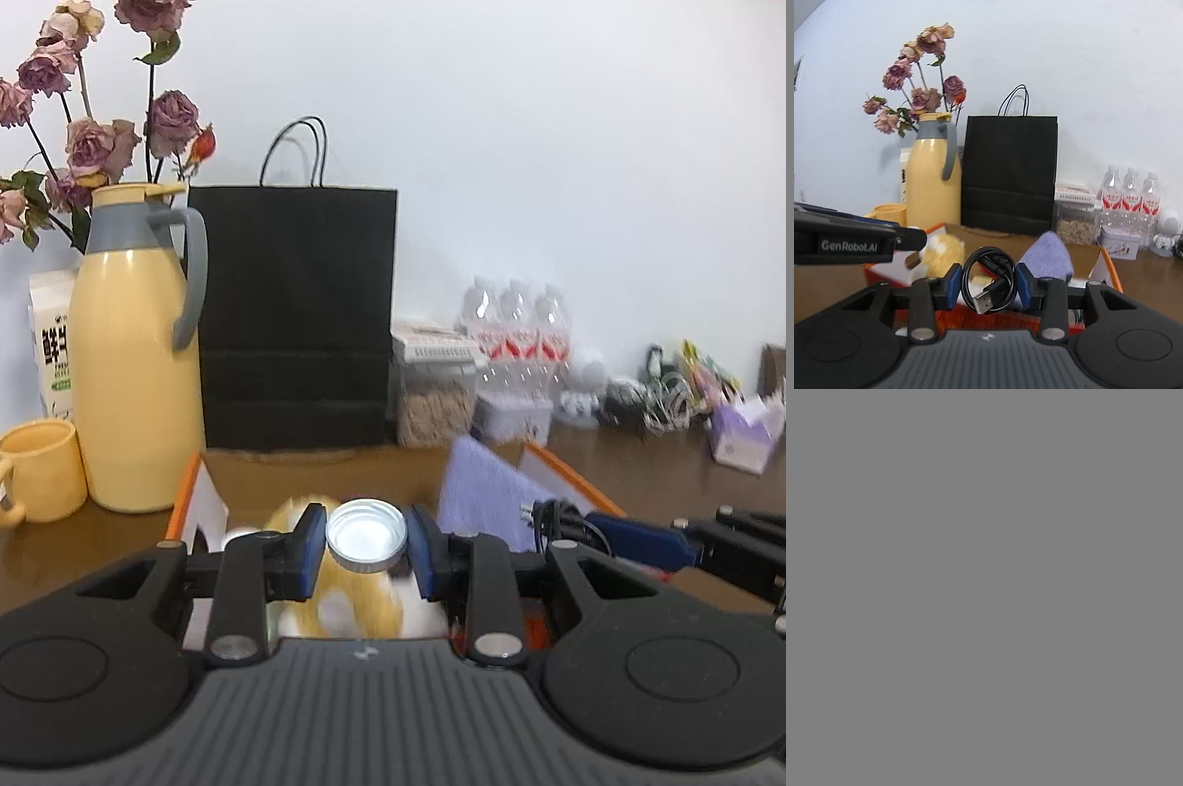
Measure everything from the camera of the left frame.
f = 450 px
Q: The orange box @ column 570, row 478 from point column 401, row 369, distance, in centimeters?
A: Around 25.7 centimeters, point to point.
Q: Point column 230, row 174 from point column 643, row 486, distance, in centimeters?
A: Around 69.9 centimeters, point to point.
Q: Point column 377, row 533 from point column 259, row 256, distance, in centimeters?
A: Around 44.6 centimeters, point to point.
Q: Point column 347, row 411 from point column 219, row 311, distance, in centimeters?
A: Around 20.1 centimeters, point to point.
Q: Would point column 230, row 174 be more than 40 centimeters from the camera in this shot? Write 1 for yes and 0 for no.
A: 1
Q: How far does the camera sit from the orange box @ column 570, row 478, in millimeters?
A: Its depth is about 380 millimeters.
